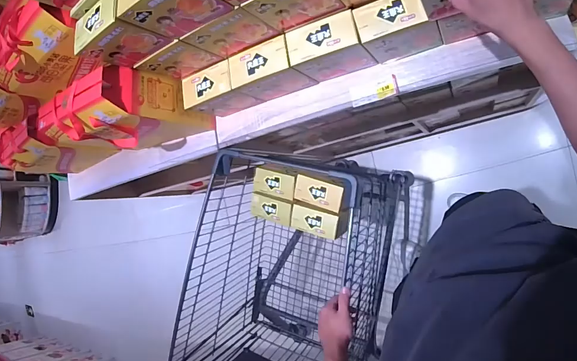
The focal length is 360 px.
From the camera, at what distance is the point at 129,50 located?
1.822ft

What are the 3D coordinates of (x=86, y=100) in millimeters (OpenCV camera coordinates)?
(-382, -137, 590)

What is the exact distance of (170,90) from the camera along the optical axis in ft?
2.332

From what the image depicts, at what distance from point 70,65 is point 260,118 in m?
0.435

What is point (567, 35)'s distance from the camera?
47.7 cm

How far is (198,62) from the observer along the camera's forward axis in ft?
2.176

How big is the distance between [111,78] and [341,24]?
0.420 meters

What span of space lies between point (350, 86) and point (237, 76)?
0.220m

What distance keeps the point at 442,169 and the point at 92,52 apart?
1.338 metres

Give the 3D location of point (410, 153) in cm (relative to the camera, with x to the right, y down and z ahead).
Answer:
(48.4, -10.3, 138.9)

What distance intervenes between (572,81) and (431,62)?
34.5 cm

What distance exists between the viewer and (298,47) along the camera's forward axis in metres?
0.593

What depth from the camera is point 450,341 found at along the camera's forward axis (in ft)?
0.984

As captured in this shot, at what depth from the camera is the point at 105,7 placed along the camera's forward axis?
0.462 metres

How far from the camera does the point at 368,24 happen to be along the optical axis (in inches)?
21.22

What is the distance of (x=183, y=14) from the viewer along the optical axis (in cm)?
48.2

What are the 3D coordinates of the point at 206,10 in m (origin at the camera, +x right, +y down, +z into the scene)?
(-0.128, -0.246, 0.485)
